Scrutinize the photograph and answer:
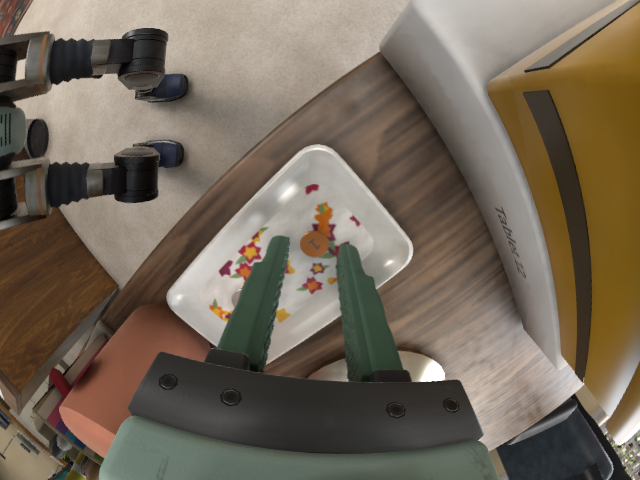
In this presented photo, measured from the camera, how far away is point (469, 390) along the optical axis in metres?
0.256

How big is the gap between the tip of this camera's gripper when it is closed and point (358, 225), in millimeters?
35

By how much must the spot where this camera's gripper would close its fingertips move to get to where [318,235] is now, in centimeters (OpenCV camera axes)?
(0.3, -1.1, 0.7)

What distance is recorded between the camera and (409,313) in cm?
20.7

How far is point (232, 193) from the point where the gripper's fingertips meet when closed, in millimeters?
66

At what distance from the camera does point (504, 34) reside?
0.071 meters

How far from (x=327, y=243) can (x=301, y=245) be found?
0.017 m

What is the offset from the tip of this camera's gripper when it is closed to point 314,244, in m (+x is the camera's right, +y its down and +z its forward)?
(0.001, -0.005, 0.009)

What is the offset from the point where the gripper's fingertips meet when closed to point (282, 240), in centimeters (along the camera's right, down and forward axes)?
(-1.8, -0.7, -1.3)

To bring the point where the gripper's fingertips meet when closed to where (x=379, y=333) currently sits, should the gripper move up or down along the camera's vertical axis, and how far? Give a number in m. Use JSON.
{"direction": "down", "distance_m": 0.026}

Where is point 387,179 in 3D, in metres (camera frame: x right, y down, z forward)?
(0.043, -0.039, 0.167)

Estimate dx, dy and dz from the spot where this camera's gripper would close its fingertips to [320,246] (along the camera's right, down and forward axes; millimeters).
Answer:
(4, -3, 10)

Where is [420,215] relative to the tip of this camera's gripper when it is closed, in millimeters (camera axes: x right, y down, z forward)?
(73, -24, 8)

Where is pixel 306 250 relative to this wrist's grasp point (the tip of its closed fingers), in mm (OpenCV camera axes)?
(-5, -1, 11)

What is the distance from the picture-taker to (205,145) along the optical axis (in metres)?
0.874

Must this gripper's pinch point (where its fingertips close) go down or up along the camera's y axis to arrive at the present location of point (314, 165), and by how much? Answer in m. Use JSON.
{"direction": "up", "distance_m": 0.052}

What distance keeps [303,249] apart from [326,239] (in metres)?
0.017

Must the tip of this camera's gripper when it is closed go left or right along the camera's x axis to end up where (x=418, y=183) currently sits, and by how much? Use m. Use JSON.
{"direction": "right", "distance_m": 0.069}

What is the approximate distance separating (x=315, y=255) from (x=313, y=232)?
0.016 metres

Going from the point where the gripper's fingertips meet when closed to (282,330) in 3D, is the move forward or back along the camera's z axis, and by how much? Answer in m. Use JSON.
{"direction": "forward", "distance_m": 0.036}
